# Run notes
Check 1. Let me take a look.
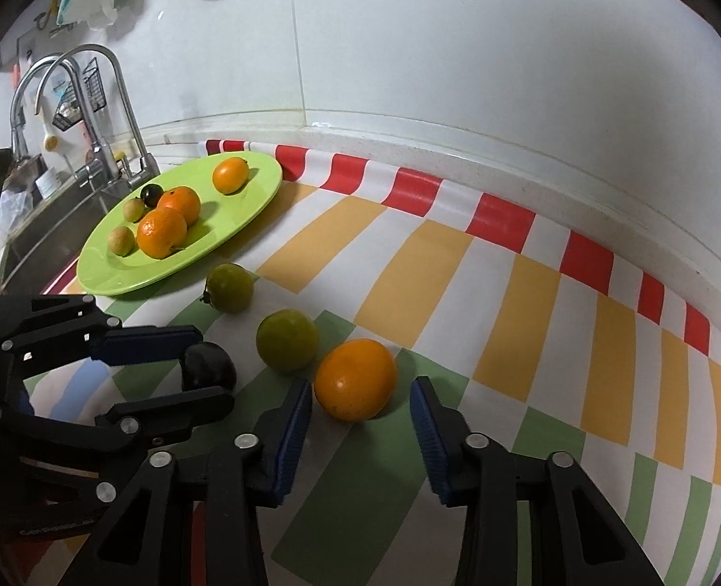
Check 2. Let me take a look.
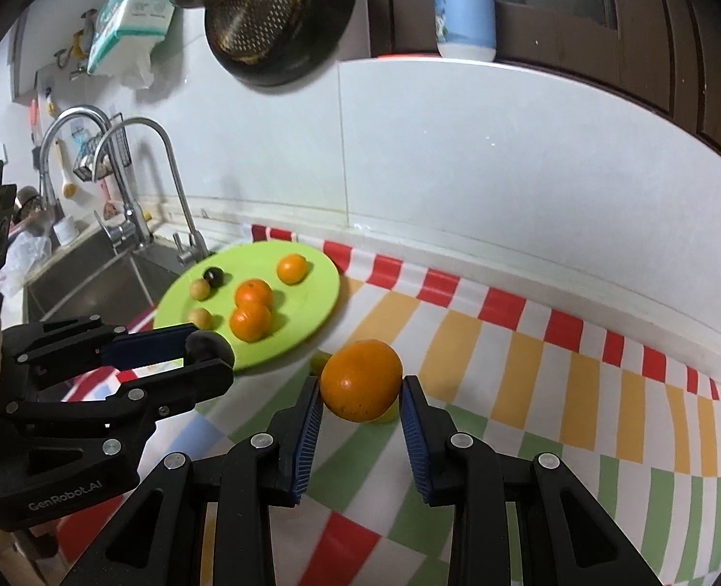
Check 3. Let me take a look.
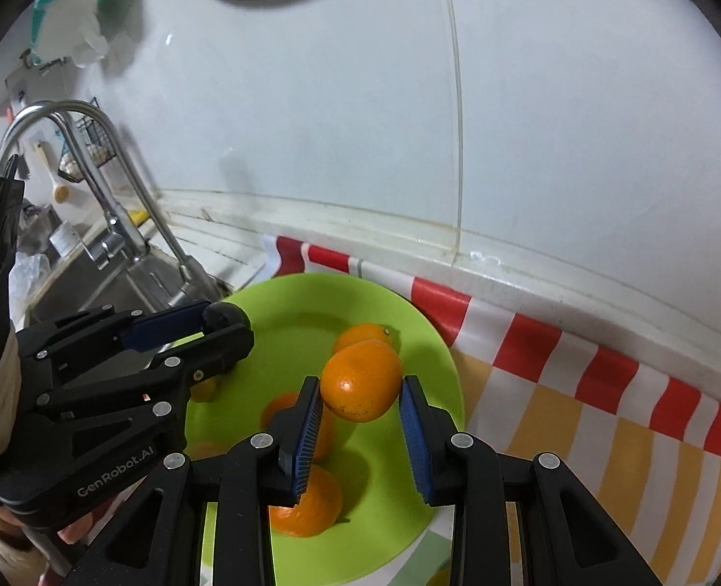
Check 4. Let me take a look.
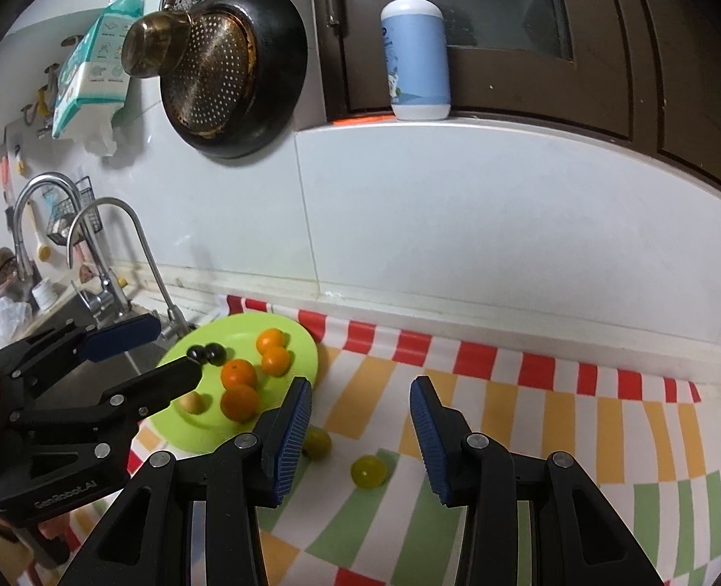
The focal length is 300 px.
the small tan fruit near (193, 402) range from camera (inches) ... 10.4
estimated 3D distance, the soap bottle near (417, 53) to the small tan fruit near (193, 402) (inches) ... 15.8
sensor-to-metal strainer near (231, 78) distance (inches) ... 8.5
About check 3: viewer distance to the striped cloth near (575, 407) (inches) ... 5.6
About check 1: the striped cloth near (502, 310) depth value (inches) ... 6.1
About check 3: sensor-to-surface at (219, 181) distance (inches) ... 11.5
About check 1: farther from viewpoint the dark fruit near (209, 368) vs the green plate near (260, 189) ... green plate
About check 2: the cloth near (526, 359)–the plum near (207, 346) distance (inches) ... 10.1
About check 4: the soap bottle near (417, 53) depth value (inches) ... 7.8
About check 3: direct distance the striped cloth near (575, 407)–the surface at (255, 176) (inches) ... 12.4
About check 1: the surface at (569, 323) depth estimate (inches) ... 5.8
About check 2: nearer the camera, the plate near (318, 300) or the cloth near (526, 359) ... cloth
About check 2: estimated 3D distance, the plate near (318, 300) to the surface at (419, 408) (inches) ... 8.5
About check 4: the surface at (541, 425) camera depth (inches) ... 9.0
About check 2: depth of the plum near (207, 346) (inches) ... 5.0
